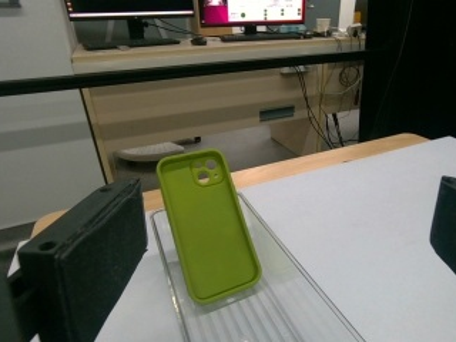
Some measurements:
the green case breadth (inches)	3.0
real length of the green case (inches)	6.1
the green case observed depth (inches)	12.6
